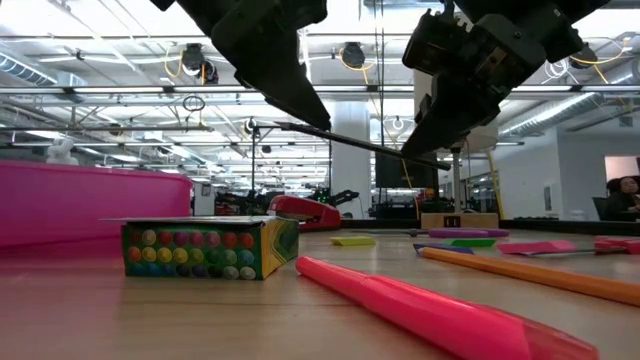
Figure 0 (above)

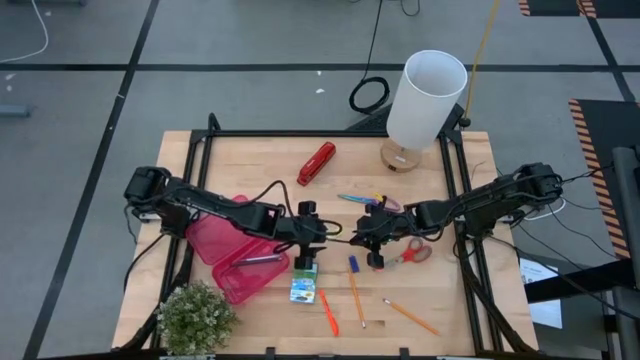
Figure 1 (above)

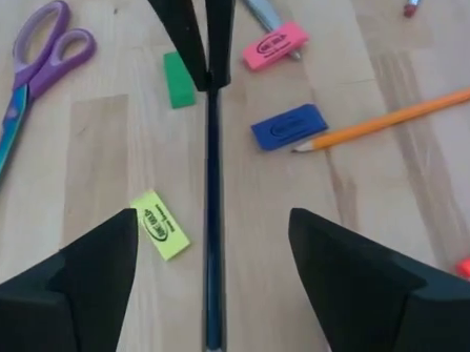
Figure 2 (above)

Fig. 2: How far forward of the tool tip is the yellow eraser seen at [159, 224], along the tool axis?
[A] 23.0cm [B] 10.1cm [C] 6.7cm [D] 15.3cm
[B] 10.1cm

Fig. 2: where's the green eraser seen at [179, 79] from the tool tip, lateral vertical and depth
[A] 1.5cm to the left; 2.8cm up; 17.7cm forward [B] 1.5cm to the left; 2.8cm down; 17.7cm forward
[A] 1.5cm to the left; 2.8cm up; 17.7cm forward

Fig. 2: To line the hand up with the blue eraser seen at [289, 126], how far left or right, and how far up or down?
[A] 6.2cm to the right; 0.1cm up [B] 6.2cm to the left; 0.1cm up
[A] 6.2cm to the right; 0.1cm up

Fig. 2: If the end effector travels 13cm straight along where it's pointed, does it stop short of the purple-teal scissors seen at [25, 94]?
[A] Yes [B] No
[A] Yes

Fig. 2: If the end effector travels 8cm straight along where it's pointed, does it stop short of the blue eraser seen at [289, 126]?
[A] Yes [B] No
[A] Yes

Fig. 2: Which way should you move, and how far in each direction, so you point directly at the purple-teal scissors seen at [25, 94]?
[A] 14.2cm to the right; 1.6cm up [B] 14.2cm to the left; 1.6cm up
[B] 14.2cm to the left; 1.6cm up

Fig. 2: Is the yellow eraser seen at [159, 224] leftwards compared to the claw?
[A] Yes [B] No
[A] Yes

